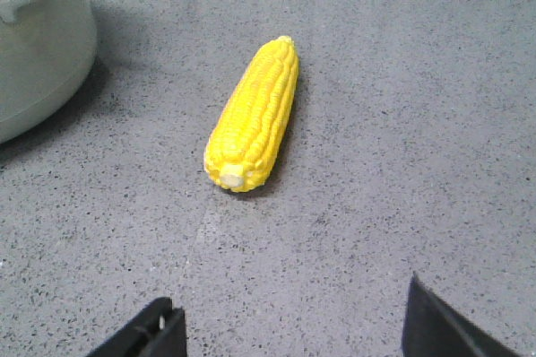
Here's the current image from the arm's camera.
1. Guess how far the yellow corn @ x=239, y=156 is from the lens. Tell me briefly.
Its depth is about 11.8 inches.
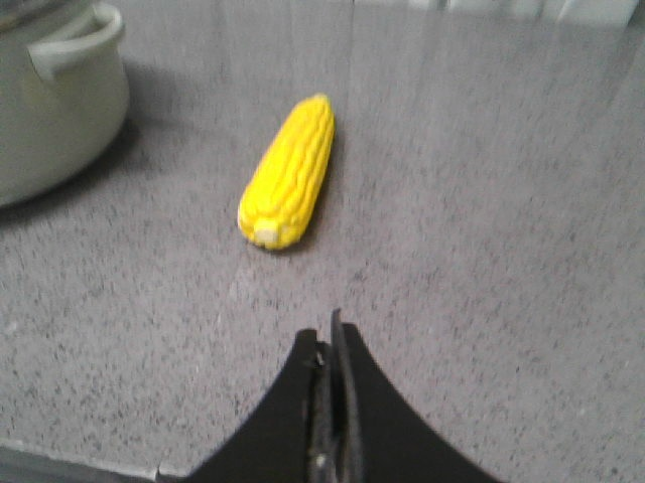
2. Guess how far the yellow corn is from the lens. Tell me briefly.
Its depth is about 13.2 inches.
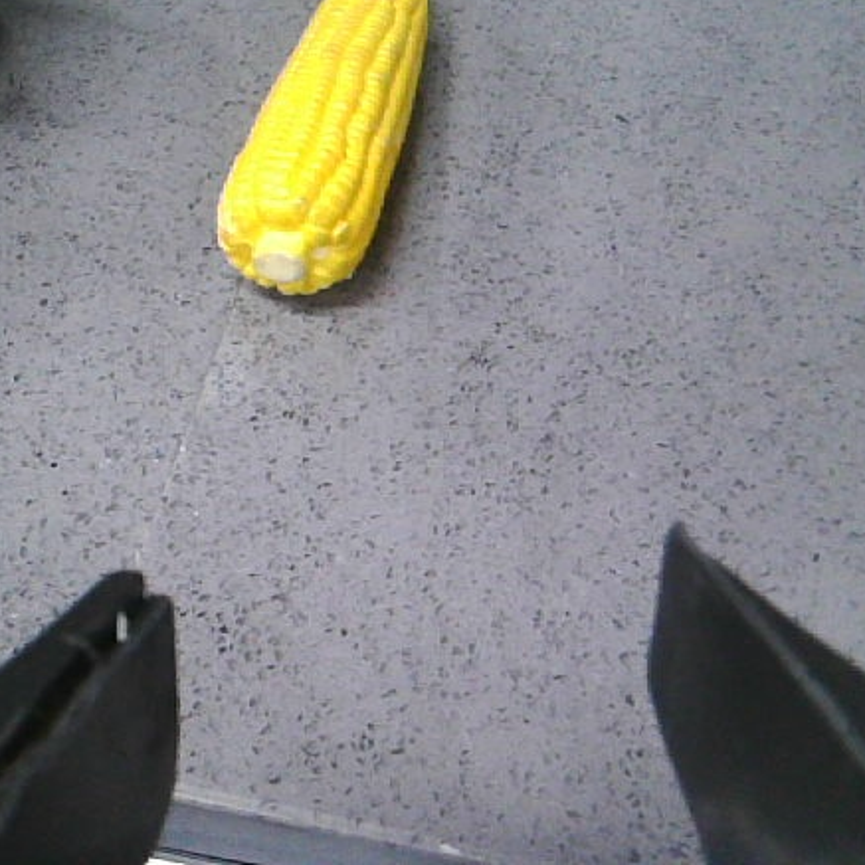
3. Guess how far the yellow corn is from the lens. Tell me briefly.
Its depth is about 11.7 inches.
